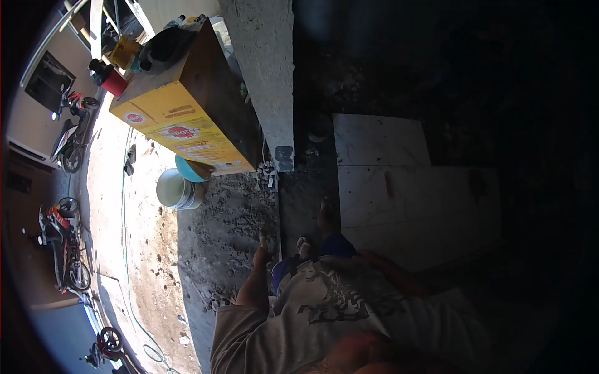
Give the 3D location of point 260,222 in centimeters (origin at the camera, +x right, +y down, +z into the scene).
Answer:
(-28.3, 31.3, 149.3)

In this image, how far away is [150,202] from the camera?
172.6cm

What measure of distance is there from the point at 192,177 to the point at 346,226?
1.237 metres

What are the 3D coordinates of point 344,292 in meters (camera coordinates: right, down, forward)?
(0.090, 0.205, 0.308)

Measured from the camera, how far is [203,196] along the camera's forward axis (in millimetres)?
1584

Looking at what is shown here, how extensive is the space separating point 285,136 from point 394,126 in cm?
127.3

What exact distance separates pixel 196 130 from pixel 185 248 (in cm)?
129.6

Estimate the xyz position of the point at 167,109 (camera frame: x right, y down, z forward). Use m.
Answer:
(-0.491, -0.281, 0.573)

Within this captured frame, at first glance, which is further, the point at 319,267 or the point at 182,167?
the point at 182,167

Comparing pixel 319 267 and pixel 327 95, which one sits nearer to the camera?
pixel 319 267

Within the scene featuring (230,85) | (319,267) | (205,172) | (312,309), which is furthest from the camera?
(205,172)

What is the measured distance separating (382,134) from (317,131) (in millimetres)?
603

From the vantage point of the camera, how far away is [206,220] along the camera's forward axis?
153.7 cm

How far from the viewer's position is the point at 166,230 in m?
1.692

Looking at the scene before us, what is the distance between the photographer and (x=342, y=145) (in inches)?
62.91

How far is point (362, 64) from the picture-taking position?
1650mm

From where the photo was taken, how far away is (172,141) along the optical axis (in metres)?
0.848

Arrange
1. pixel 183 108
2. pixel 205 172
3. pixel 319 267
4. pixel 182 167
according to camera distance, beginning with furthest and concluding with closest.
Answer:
pixel 205 172 → pixel 182 167 → pixel 183 108 → pixel 319 267

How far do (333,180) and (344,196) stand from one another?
0.162 metres

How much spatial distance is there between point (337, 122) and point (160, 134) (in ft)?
4.492

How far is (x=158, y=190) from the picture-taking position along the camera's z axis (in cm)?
122.2

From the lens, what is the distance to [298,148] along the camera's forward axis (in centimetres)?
158.3

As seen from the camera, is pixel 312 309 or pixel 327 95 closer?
pixel 312 309
